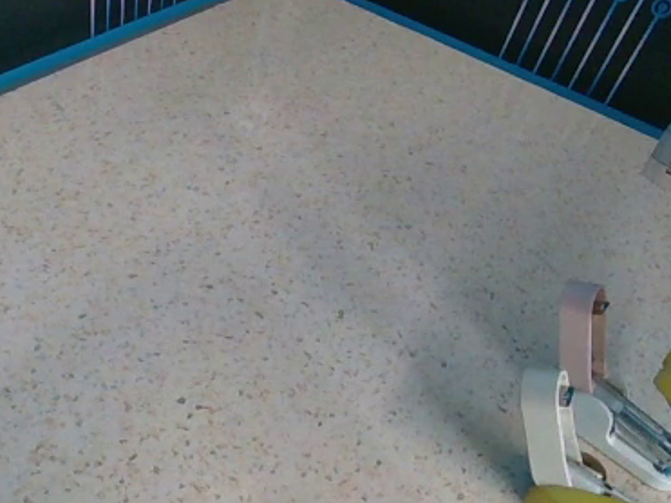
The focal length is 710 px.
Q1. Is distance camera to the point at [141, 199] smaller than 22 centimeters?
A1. no

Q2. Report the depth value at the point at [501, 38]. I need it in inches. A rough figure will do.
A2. about 29 inches

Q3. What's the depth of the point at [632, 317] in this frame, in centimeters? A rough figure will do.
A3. about 46 centimeters

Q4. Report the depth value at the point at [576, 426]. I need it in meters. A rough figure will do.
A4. about 0.37 meters

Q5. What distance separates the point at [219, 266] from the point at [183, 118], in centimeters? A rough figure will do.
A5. about 15 centimeters

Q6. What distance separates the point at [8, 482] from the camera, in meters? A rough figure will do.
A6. about 0.27 meters

